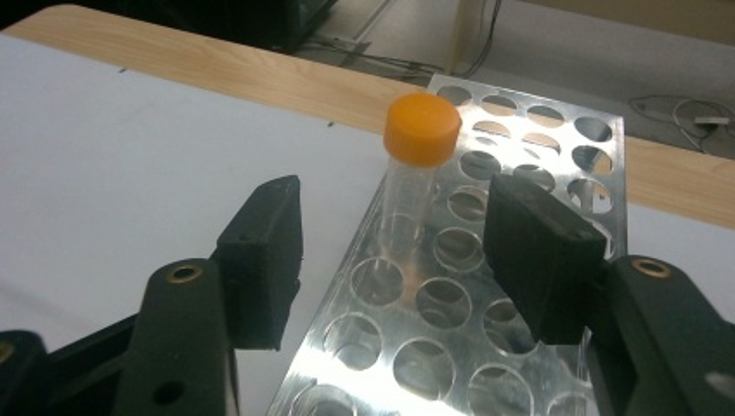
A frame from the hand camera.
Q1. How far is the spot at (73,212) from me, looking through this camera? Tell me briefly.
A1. The camera is 23.7 cm from the spot at (73,212).

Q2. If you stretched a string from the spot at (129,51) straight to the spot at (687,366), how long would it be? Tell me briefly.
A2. approx 47.3 cm

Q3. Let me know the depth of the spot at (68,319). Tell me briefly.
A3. I'd estimate 19.6 cm.

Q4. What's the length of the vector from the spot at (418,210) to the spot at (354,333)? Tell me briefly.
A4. approx 4.6 cm

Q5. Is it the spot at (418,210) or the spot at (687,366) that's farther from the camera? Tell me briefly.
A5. That's the spot at (418,210).

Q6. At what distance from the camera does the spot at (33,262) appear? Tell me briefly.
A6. The spot at (33,262) sits about 21.5 cm away.

